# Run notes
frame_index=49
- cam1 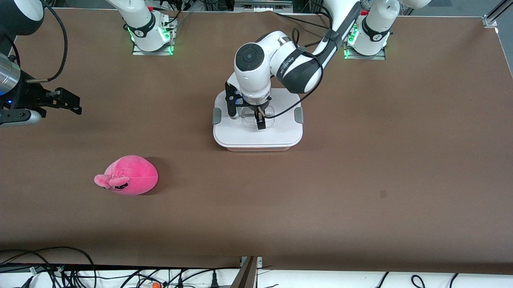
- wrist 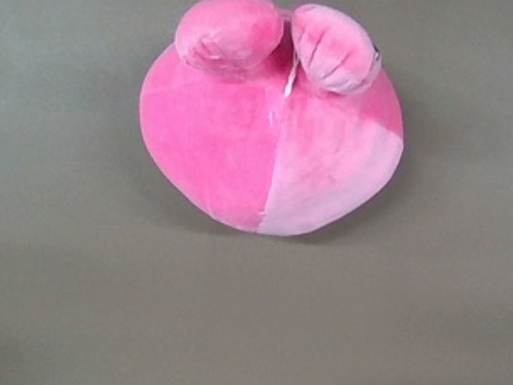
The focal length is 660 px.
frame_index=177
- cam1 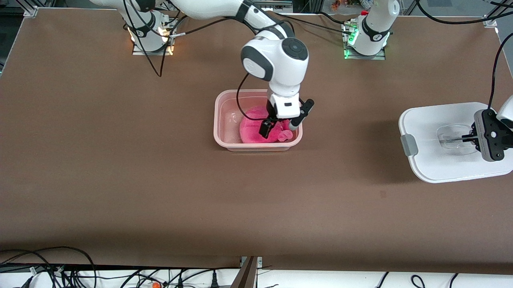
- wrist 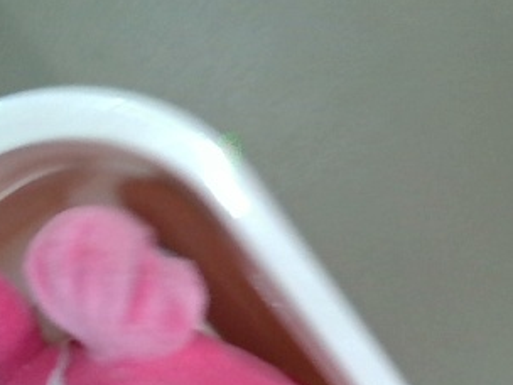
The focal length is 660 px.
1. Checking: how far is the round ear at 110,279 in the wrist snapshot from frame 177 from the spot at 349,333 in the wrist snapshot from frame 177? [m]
About 0.090 m.
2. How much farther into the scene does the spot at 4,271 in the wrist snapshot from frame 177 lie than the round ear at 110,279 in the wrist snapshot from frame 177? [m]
By about 0.063 m.
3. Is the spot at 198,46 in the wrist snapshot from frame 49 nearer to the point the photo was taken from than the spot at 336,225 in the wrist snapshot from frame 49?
Yes.
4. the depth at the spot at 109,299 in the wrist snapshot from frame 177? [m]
Its depth is about 0.219 m.
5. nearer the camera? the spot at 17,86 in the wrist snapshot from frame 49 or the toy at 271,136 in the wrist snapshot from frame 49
The toy at 271,136 in the wrist snapshot from frame 49 is the nearer one.
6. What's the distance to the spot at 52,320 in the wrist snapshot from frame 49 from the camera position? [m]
It's 0.570 m away.
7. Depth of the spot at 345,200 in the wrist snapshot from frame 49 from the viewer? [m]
Somewhere near 0.459 m.
